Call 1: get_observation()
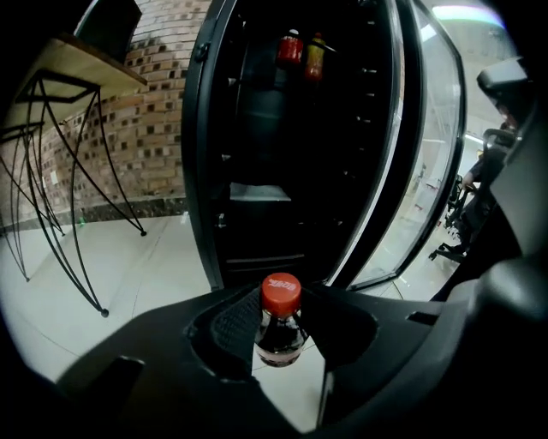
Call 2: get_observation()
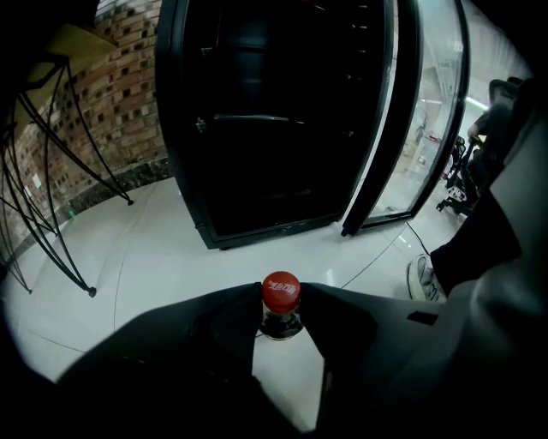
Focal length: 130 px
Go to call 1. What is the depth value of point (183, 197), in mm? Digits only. 670
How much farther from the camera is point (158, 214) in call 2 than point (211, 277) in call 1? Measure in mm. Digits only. 133
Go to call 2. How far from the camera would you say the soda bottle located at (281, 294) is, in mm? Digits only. 87
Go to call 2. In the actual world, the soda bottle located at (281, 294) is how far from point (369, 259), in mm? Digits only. 330
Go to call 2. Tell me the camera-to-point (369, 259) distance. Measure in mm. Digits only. 296
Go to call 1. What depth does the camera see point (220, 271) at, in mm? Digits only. 257
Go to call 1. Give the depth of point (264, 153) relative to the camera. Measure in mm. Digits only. 443
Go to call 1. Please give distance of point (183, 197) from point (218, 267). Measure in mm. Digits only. 641
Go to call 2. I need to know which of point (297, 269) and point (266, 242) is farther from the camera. point (266, 242)
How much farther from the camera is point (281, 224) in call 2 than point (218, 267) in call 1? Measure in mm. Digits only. 48
